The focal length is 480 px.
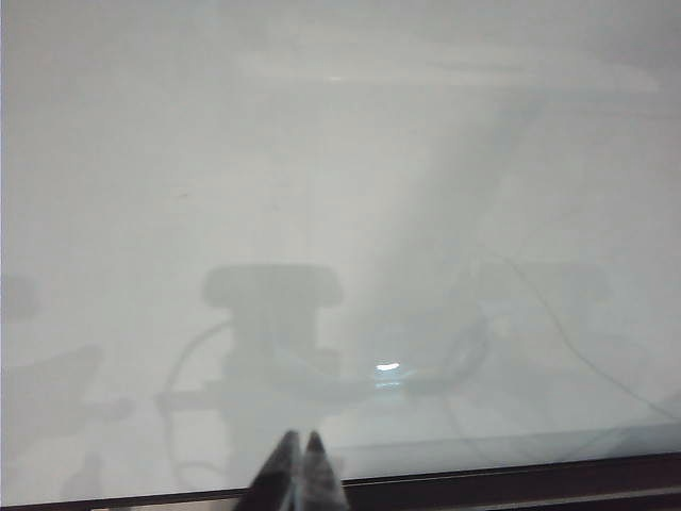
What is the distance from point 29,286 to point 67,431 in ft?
0.27

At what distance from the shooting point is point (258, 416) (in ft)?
0.90

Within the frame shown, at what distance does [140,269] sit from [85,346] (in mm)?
50

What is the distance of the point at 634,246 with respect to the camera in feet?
1.02

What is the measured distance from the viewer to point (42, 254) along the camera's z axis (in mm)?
266

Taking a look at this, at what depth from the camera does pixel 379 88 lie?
27.4 centimetres

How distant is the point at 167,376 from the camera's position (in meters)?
0.27

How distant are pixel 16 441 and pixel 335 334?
178 mm

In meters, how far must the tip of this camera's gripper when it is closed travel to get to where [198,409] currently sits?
0.20

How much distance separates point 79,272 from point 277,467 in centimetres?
23.0

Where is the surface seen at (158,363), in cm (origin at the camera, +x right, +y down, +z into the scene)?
(-10.7, 6.0, 27.1)

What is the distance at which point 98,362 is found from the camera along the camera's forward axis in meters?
0.27

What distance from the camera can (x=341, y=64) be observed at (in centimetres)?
27.1

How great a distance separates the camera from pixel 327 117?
0.895ft

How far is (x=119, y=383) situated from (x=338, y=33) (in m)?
0.23

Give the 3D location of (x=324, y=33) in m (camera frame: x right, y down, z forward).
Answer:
(-0.014, -0.123, 0.267)

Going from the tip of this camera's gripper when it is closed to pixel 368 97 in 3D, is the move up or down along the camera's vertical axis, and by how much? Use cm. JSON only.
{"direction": "up", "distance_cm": 12.8}

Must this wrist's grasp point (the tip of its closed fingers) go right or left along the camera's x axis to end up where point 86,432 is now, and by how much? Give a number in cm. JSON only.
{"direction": "left", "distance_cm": 13.2}

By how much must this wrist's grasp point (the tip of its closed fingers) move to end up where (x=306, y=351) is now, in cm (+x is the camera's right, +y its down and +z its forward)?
(-1.5, 1.7, 18.5)

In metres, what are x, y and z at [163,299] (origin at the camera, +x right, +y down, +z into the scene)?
(-0.105, 0.024, 0.273)

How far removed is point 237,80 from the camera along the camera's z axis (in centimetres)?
26.8

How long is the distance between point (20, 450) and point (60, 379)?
0.04 metres
